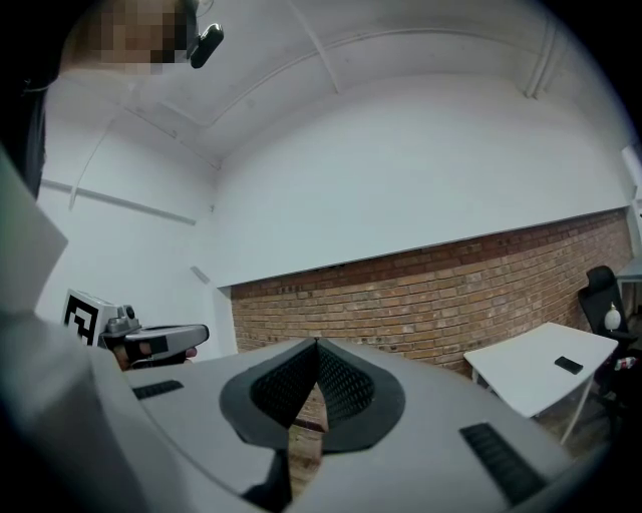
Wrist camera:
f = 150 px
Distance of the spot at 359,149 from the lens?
88.6 centimeters

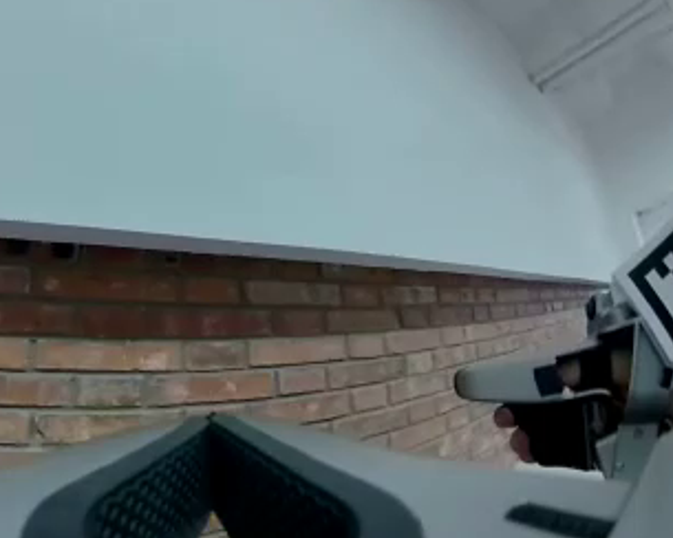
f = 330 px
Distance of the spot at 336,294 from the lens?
74.4 centimeters

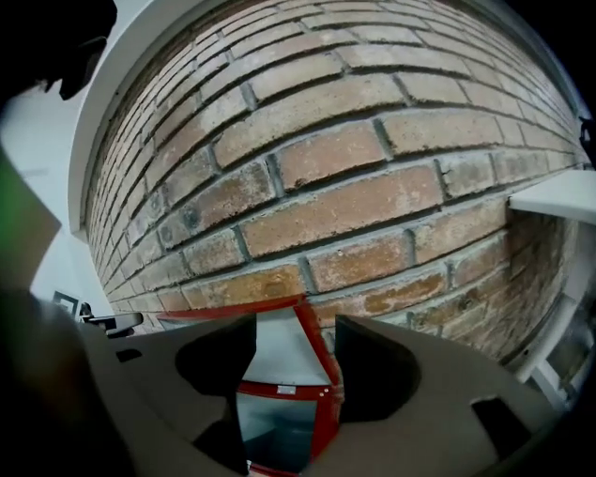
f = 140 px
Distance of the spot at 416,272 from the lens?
13.4 centimeters

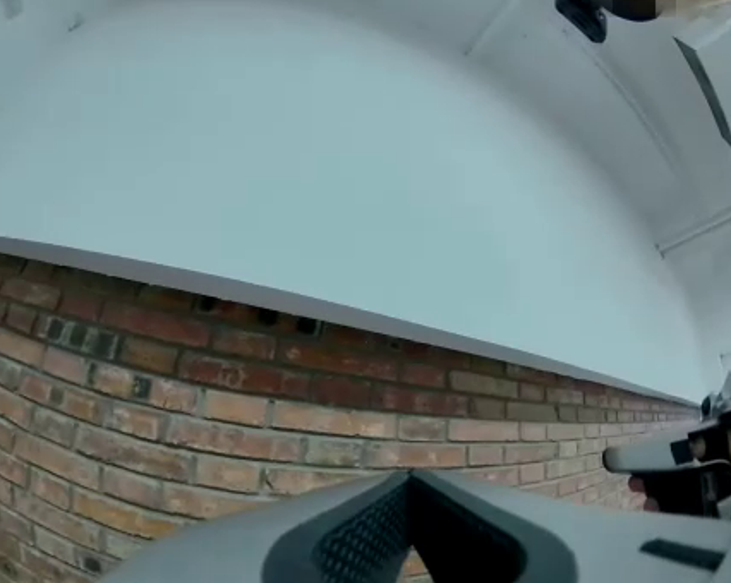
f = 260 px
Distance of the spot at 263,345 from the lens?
45.4 centimeters

